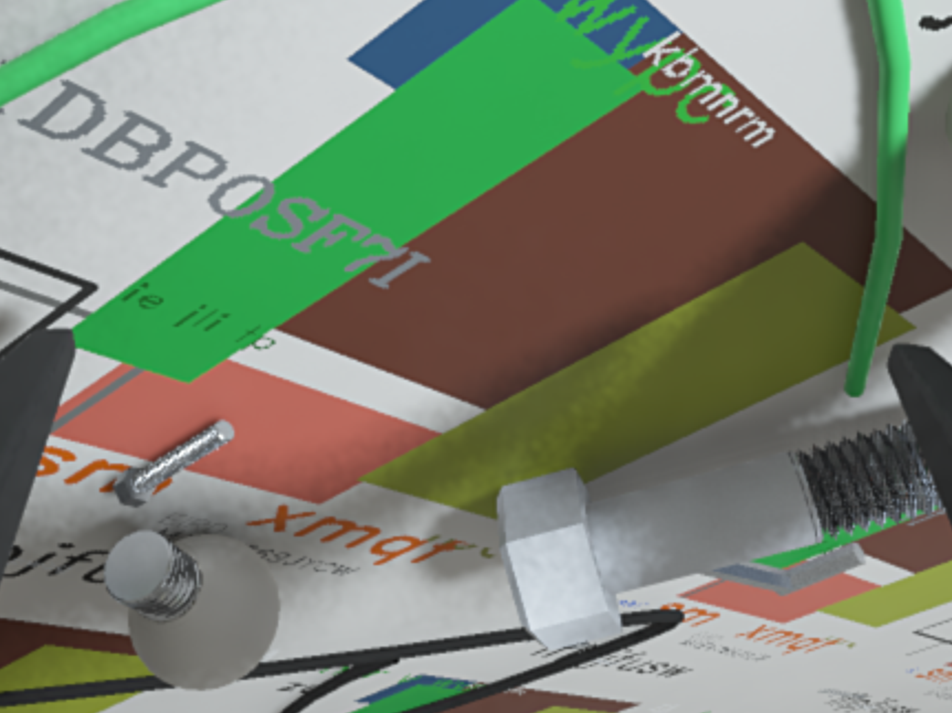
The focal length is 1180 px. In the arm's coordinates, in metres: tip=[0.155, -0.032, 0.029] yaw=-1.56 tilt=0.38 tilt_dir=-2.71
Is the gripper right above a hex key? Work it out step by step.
Hex key: at (791, 575)
Spot straight below the gripper: (455, 192)
Error right in the picture ≈ 0.106 m
Error up in the picture ≈ -0.197 m
Picture right, in the arm's axes = (cos(yaw), sin(yaw)) = (cos(-1.56), sin(-1.56)) = (0.011, -1.000)
Picture up, in the arm's axes = (-sin(yaw), cos(yaw)) = (1.000, 0.011)
Move = error right × picture right + error up × picture up = 0.106 × (0.011, -1.000) + (-0.197) × (1.000, 0.011) = (-0.196, -0.108) m
Goal = tip + move = (0.155, -0.032) + (-0.196, -0.108) = (-0.041, -0.140) m
Length of the move = √((-0.196)² + (-0.108)²) = 0.224 m
Lined up (within 0.02 m)? 0.224 ≥ 0.02, so no
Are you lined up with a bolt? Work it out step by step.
Bolt: at (144, 477)
Spot straight below the gripper: (455, 192)
Error right in the picture ≈ -0.055 m
Error up in the picture ≈ -0.072 m
Picture right, in the arm's axes = (cos(yaw), sin(yaw)) = (cos(-1.56), sin(-1.56)) = (0.011, -1.000)
Picture up, in the arm's axes = (-sin(yaw), cos(yaw)) = (1.000, 0.011)
Move = error right × picture right + error up × picture up = -0.055 × (0.011, -1.000) + (-0.072) × (1.000, 0.011) = (-0.073, 0.054) m
Goal = tip + move = (0.155, -0.032) + (-0.073, 0.054) = (0.082, 0.022) m
Length of the move = √((-0.073)² + 0.054²) = 0.091 m
Lined up (within 0.02 m)? 0.091 ≥ 0.02, so no
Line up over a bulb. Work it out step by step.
Bulb: at (195, 605)
Spot straight below the gripper: (455, 192)
Error right in the picture ≈ -0.050 m
Error up in the picture ≈ -0.097 m
Picture right, in the arm's axes = (cos(yaw), sin(yaw)) = (cos(-1.56), sin(-1.56)) = (0.011, -1.000)
Picture up, in the arm's axes = (-sin(yaw), cos(yaw)) = (1.000, 0.011)
Move = error right × picture right + error up × picture up = -0.050 × (0.011, -1.000) + (-0.097) × (1.000, 0.011) = (-0.098, 0.049) m
Goal = tip + move = (0.155, -0.032) + (-0.098, 0.049) = (0.057, 0.017) m
Length of the move = √((-0.098)² + 0.049²) = 0.110 m
Lined up before the move (within 0.02 m)? 0.110 ≥ 0.02, so no
